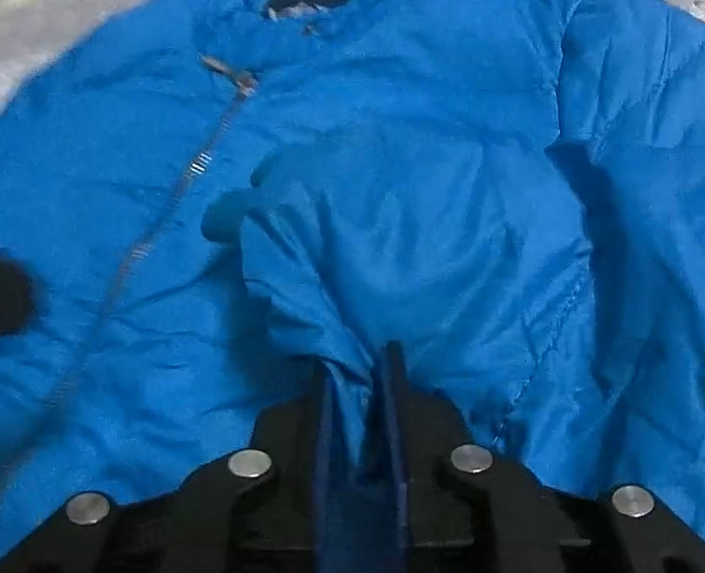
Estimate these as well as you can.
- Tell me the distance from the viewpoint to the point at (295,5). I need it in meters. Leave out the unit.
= 0.281
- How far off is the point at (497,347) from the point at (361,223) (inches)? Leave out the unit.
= 1.9
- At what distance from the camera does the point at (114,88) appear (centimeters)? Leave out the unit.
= 28.9
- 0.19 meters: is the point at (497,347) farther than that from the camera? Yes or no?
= No.
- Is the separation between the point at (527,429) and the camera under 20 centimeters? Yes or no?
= Yes.
